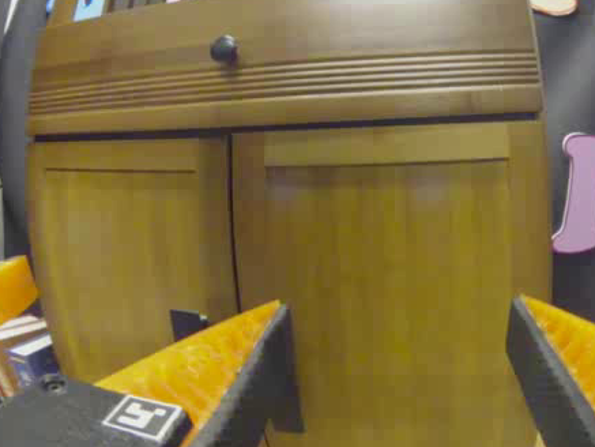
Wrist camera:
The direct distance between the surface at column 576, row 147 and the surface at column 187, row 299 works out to 83.8 centimetres.
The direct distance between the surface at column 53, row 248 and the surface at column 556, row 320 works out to 46.6 centimetres.
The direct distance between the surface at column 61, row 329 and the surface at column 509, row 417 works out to 46.7 centimetres.
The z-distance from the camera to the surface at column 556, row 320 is 11.7 centimetres.
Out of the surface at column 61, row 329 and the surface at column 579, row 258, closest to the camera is the surface at column 61, row 329.
